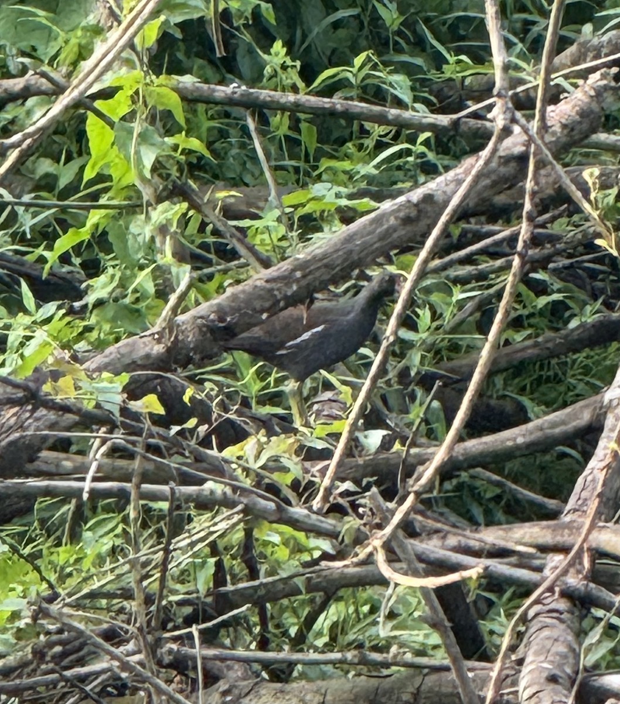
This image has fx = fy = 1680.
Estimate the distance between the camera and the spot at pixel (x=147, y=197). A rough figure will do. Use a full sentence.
In camera coordinates, the spot at pixel (x=147, y=197) has a depth of 344 centimetres.
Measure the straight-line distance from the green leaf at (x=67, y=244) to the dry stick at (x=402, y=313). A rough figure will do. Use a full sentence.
The actual distance between the green leaf at (x=67, y=244) and the dry stick at (x=402, y=313) is close to 116 centimetres.
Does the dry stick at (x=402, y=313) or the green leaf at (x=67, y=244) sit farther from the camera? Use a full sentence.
Seen from the camera, of the dry stick at (x=402, y=313) and the green leaf at (x=67, y=244) the further one is the green leaf.
